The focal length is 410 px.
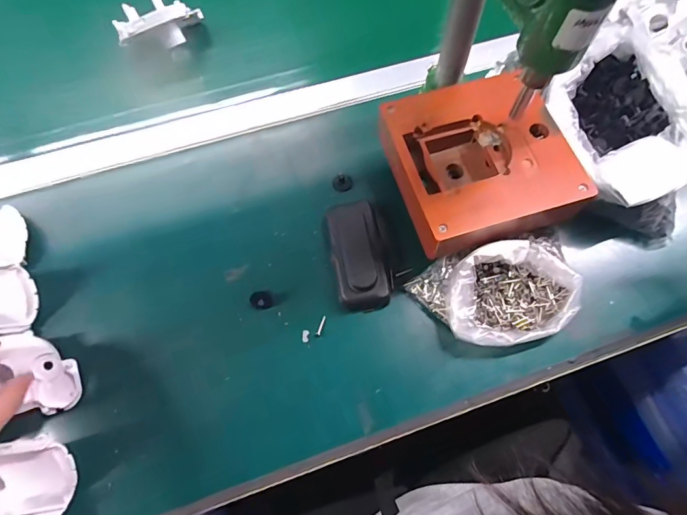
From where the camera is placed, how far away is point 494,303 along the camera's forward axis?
14.68 inches

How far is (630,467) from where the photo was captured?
643mm

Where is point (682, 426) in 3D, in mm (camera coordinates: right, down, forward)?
(472, 236, 552)

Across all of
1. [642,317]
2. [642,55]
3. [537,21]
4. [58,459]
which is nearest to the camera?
[537,21]

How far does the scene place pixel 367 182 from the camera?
43.0 centimetres

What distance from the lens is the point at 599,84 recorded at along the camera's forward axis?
43.6cm

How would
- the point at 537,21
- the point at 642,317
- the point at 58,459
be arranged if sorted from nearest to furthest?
the point at 537,21, the point at 58,459, the point at 642,317

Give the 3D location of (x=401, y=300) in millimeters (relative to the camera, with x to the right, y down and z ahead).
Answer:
(55, 40, 382)

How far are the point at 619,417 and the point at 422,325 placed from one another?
0.506m

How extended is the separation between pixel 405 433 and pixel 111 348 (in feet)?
0.897

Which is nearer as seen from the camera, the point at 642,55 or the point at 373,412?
the point at 373,412

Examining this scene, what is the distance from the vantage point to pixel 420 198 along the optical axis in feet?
1.142

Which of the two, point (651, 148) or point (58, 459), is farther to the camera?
point (651, 148)

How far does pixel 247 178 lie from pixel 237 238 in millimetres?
71

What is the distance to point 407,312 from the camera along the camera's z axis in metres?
0.378

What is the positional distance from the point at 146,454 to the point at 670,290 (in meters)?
0.504

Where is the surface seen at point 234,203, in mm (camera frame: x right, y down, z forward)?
(-114, -57, 436)

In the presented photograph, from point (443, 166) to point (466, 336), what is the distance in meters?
0.165

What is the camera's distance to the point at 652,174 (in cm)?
36.2

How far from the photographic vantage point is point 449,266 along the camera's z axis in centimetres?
37.4

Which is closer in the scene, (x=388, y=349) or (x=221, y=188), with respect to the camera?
(x=388, y=349)

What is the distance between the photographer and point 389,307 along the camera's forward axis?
38.1 cm

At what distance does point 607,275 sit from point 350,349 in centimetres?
25.6
